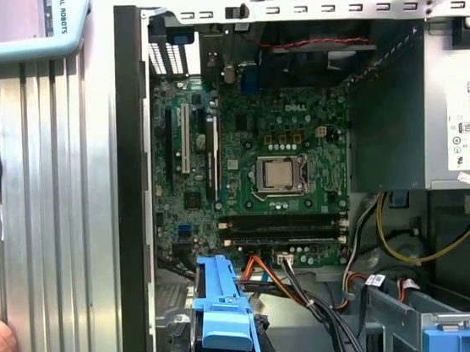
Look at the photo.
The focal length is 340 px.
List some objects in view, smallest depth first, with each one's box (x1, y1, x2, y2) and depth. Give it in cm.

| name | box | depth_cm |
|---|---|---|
| silver computer processor | [254, 155, 308, 198] | 41.6 |
| green motherboard | [151, 79, 348, 267] | 42.1 |

